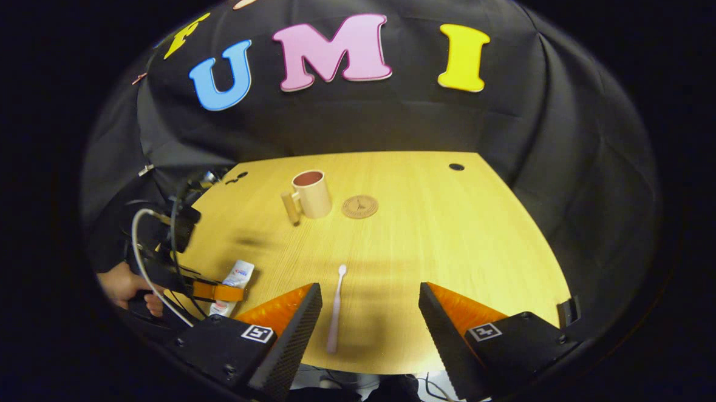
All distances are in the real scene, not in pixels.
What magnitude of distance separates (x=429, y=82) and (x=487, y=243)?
554 millimetres

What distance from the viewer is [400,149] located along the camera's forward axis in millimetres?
703

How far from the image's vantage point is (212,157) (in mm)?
730

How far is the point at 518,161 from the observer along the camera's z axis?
59.6cm

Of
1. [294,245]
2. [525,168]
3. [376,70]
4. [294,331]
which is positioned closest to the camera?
[294,331]

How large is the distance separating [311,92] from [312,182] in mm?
370

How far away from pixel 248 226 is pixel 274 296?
0.253 m

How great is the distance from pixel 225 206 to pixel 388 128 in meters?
0.639

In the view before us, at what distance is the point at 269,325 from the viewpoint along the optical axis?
8.0 cm

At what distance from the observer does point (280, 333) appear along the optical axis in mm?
74

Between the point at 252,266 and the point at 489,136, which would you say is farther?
the point at 489,136

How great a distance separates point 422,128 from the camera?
2.052ft

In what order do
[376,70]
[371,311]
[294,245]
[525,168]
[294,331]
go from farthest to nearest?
[525,168] > [376,70] > [294,245] > [371,311] > [294,331]

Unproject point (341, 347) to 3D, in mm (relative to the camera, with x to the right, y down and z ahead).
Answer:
(-25, 234, 200)

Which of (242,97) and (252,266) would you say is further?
(242,97)

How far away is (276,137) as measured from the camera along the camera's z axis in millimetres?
678

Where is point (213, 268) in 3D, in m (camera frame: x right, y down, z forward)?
(-0.338, 0.178, 0.338)

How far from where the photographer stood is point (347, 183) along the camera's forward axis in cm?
56.1

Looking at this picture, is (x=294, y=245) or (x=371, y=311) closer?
(x=371, y=311)

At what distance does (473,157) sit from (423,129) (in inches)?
9.10

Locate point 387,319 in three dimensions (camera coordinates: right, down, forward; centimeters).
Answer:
(4.1, 19.6, 23.6)

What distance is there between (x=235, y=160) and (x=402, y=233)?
81.2 cm

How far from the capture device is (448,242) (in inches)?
13.57
